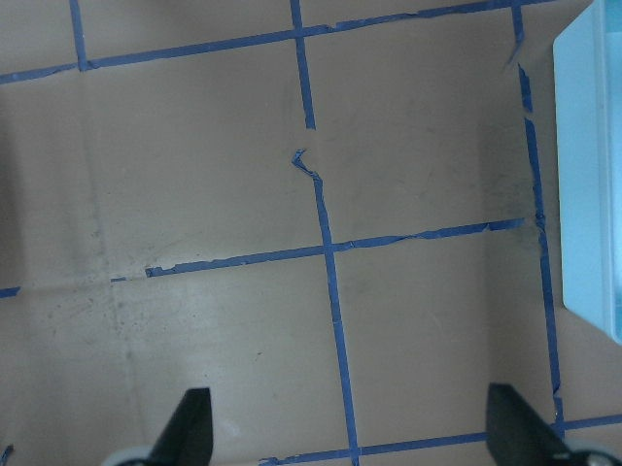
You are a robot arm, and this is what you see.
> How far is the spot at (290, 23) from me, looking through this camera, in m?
around 0.491 meters
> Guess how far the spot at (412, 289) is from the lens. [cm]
around 51.0 centimeters
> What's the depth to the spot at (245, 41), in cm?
around 49.4 centimeters
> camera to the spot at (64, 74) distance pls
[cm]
around 50.1 centimeters
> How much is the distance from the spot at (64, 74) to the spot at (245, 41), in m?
around 0.207 meters
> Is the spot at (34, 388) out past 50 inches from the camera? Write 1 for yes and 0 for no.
0
